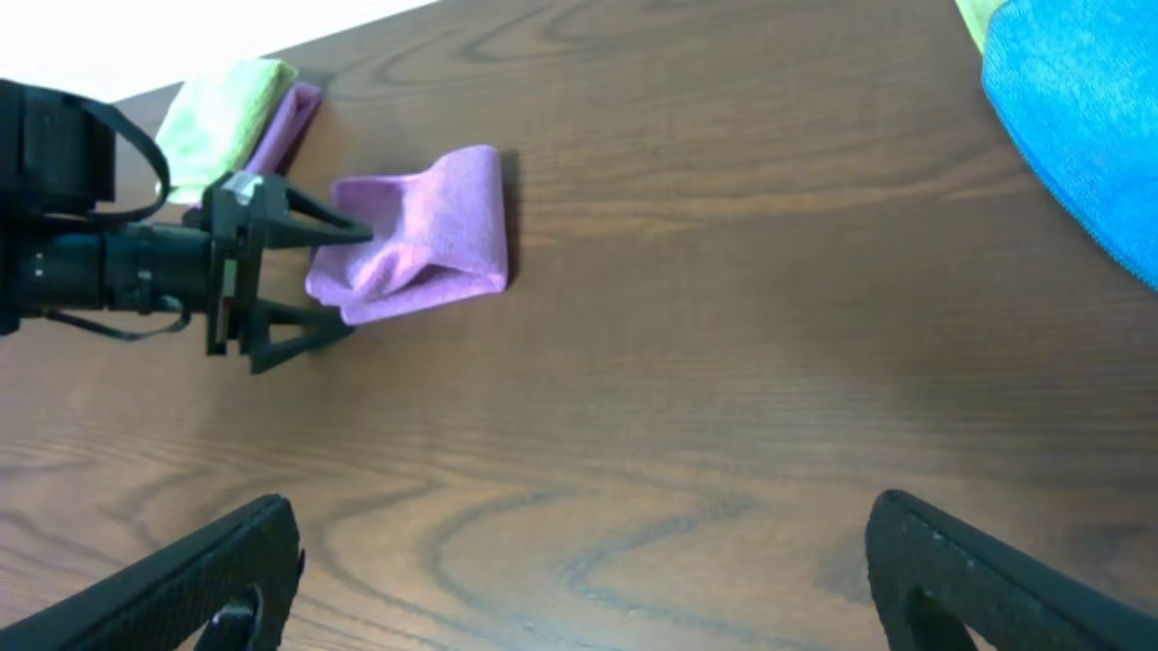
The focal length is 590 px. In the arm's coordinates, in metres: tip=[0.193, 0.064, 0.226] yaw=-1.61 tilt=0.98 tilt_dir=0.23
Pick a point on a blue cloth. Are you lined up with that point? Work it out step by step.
Blue cloth: pixel (1072, 47)
Where the gripper would land if lowered vertically: (753, 607)
Offset right in the image ≈ 0.219 m
Offset up in the image ≈ 0.283 m
Image right, in the arm's axes = (cos(yaw), sin(yaw)) = (cos(-1.61), sin(-1.61)) = (-0.039, -0.999)
Image up, in the arm's axes = (-sin(yaw), cos(yaw)) = (0.999, -0.039)
Move = offset right × image right + offset up × image up = 0.219 × (-0.039, -0.999) + 0.283 × (0.999, -0.039) = (0.274, -0.230) m
Target = tip + move = (0.193, 0.064) + (0.274, -0.230) = (0.467, -0.166) m
Length of the move = √(0.274² + (-0.230)²) = 0.358 m
Lined up (within 0.02 m)? 0.358 ≥ 0.02, so no
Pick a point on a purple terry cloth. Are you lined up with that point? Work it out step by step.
Purple terry cloth: pixel (431, 261)
Where the gripper would land if lowered vertically: (753, 607)
Offset right in the image ≈ -0.180 m
Offset up in the image ≈ 0.215 m
Image right, in the arm's axes = (cos(yaw), sin(yaw)) = (cos(-1.61), sin(-1.61)) = (-0.039, -0.999)
Image up, in the arm's axes = (-sin(yaw), cos(yaw)) = (0.999, -0.039)
Move = offset right × image right + offset up × image up = -0.180 × (-0.039, -0.999) + 0.215 × (0.999, -0.039) = (0.222, 0.171) m
Target = tip + move = (0.193, 0.064) + (0.222, 0.171) = (0.415, 0.235) m
Length of the move = √(0.222² + 0.171²) = 0.280 m
Lined up (within 0.02 m)? 0.280 ≥ 0.02, so no
